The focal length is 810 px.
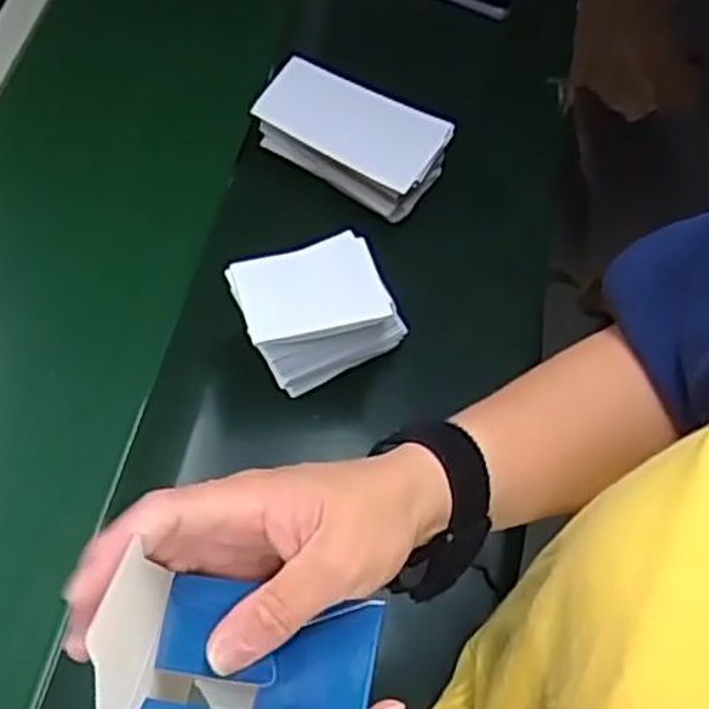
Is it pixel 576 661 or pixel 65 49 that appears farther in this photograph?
pixel 65 49

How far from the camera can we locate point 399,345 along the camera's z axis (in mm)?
689

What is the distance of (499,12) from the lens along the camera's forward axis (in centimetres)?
93.0

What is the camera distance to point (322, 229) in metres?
0.757

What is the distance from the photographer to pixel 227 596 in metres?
0.285

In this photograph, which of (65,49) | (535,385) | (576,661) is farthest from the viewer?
(65,49)

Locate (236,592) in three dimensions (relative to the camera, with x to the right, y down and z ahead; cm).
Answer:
(-4.4, 8.9, 28.7)

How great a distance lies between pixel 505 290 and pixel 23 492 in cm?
44.5

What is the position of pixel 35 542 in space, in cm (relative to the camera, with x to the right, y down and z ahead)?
(-25.7, 15.2, 61.1)

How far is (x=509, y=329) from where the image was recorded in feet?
2.403

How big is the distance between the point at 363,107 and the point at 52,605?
0.519 m

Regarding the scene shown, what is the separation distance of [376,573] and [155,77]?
74.3 cm

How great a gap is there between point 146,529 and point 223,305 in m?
0.429

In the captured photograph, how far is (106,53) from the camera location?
87.4cm

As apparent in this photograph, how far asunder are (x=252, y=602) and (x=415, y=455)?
9.3 centimetres

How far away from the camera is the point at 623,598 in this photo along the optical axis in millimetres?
249

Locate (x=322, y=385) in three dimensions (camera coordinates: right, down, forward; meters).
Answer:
(-0.029, 0.029, 0.669)

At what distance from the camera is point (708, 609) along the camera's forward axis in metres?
0.229

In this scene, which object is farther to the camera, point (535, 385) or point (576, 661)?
point (535, 385)

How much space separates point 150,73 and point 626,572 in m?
0.789

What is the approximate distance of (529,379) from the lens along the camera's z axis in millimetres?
392

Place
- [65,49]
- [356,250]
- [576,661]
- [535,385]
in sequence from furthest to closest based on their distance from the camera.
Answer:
[65,49]
[356,250]
[535,385]
[576,661]
